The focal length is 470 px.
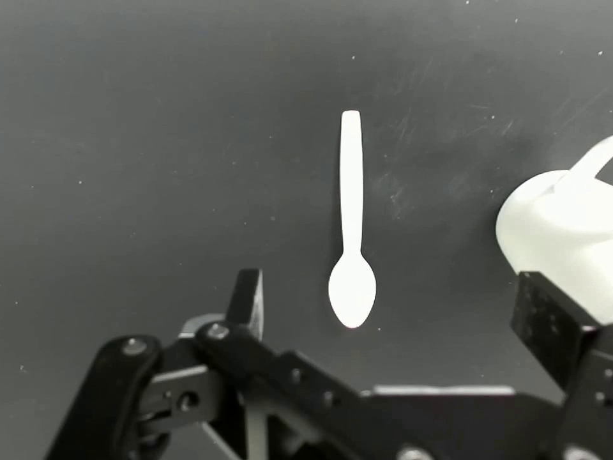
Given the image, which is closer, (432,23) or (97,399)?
(97,399)

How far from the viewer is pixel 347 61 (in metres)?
0.264

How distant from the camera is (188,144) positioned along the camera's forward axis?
0.282 m

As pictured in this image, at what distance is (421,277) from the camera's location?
0.325 meters

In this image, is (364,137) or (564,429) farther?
(364,137)

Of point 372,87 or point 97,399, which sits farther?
point 372,87

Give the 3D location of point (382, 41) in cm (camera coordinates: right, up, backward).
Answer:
(4.2, 10.4, -25.9)

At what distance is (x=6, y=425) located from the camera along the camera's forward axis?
0.383 m

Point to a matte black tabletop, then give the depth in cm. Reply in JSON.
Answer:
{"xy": [82, 223], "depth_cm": 30.4}

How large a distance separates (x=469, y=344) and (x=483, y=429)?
11.21 inches

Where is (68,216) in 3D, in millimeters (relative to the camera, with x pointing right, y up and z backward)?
(-154, 8, -302)

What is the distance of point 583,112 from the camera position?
0.911 ft

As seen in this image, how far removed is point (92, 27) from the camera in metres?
0.254

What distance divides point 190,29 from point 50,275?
191 mm

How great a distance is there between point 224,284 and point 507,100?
0.214 metres

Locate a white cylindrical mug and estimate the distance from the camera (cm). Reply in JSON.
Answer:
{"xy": [562, 255], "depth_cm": 22.7}

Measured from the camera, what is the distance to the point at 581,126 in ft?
0.922

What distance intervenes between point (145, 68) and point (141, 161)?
5.5 centimetres

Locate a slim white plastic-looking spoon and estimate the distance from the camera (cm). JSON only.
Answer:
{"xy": [352, 220], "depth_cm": 30.2}

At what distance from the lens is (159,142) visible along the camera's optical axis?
0.282 metres
